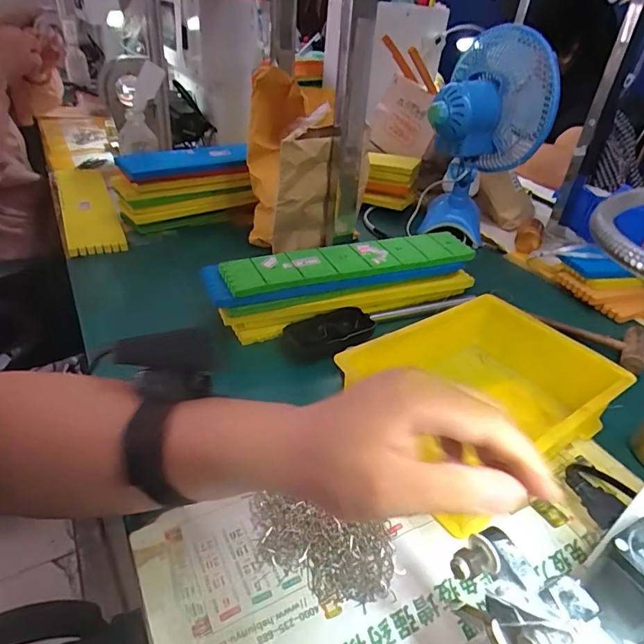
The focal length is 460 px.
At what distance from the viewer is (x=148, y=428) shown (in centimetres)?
27.2

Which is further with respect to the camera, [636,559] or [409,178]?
[409,178]

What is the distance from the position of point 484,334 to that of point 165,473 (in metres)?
0.41

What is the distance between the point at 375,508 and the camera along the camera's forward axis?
0.21m

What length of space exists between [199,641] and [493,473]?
0.23 metres

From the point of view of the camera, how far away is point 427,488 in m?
0.21

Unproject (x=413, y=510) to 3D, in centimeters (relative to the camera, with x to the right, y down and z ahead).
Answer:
(4.1, 8.4, 20.7)

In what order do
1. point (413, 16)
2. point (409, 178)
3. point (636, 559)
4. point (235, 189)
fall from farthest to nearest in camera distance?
point (413, 16) → point (409, 178) → point (235, 189) → point (636, 559)

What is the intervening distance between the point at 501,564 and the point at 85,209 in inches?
31.19

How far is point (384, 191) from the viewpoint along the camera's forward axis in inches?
34.73

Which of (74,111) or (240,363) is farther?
(74,111)

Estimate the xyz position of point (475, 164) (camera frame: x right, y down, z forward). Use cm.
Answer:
(25.3, -26.1, 76.7)

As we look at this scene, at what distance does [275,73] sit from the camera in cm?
64.0

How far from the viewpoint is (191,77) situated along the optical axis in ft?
3.38

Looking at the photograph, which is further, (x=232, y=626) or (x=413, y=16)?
(x=413, y=16)

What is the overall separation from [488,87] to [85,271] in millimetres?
664

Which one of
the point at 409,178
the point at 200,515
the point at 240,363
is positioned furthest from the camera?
the point at 409,178

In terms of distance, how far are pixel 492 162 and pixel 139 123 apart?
0.60m

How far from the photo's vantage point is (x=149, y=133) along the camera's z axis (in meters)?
0.79

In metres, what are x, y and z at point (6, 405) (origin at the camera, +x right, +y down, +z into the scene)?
(-0.206, 0.055, 0.303)

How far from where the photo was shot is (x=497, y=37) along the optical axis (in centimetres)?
72.3

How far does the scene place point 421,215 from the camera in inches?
34.84

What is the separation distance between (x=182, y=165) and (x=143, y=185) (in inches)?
2.74
